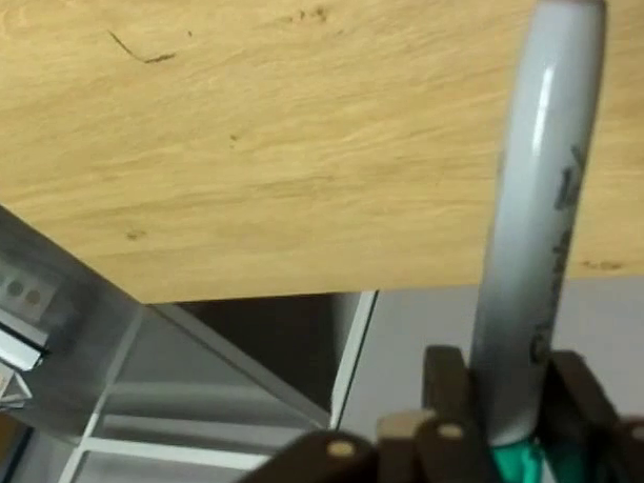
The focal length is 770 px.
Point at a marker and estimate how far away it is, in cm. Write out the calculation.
Pixel: (542, 200)
Opposite edges: (487, 240), (567, 252)
Size in the image = sqrt((567 - 487)**2 + (252 - 240)**2) = 81 px
Real size ~ 1.4 cm
Depth = focal length * real size / size in the image = 770 * 1.4 / 81 = 13.3 cm
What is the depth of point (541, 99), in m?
0.13
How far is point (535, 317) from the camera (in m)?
0.14
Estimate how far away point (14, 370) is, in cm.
110.7
